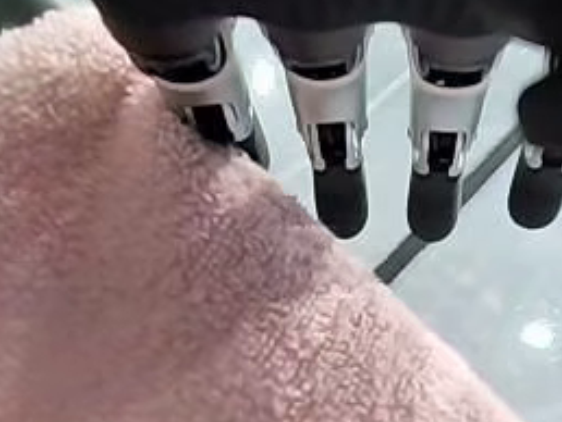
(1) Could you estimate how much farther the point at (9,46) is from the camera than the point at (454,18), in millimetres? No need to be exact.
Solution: 78 millimeters
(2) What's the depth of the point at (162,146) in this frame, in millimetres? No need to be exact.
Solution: 160 millimeters
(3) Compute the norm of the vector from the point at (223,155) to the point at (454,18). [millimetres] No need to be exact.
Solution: 80 millimeters
